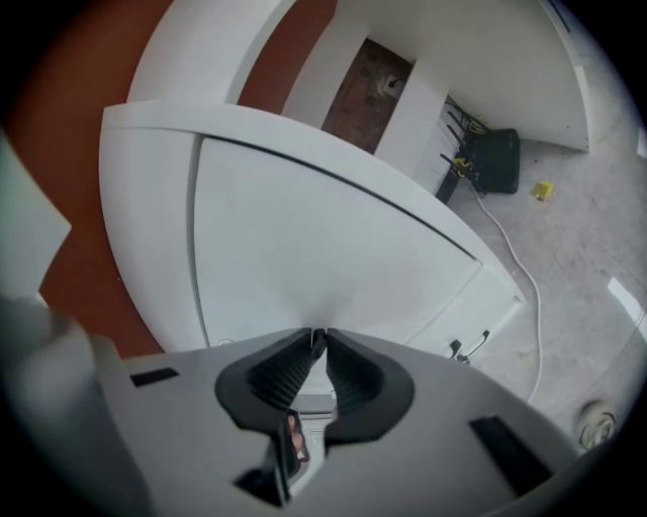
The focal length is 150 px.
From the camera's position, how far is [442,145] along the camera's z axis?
0.402 meters

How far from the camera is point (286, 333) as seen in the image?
3.72 inches

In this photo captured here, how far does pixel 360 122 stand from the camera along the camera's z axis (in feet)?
1.395

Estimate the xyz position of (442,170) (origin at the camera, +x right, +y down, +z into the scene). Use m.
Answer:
(0.474, -0.344, 0.461)

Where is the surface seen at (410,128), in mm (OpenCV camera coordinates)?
(277, -400, 351)

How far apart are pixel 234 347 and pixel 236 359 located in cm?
1.2

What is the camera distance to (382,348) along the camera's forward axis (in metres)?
0.073

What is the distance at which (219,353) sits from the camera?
6.0cm

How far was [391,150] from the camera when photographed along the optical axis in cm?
38.9

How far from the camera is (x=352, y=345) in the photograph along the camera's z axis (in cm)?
7.8

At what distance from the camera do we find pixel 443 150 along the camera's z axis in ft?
1.358

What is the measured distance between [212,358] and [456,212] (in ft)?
2.600

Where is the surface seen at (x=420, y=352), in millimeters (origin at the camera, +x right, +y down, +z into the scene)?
(52, 50, 65)

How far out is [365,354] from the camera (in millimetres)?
68
